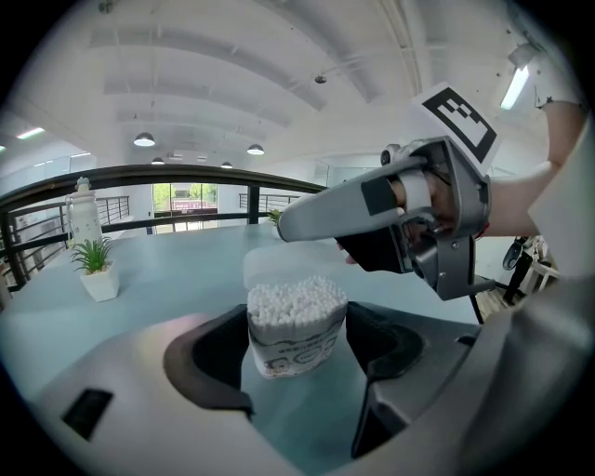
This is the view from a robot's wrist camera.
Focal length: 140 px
The surface at 181,165 appears at a camera distance of 438 millimetres.
In camera coordinates, the surface at 387,131 has a depth of 2361 millimetres.
Between the cotton swab container near 295,338 and the surface at 338,167, the nearer to the camera turns out to be the cotton swab container near 295,338.
From the camera's viewpoint, the closer of the surface at 254,338 and the surface at 198,139 is the surface at 254,338.
As far as I can tell, the surface at 183,282 is 187 millimetres from the camera.
The distance between the lens and the surface at 323,234 is 85 millimetres.
From the surface at 387,131 to the cotton swab container near 295,338 it is 3880 millimetres.
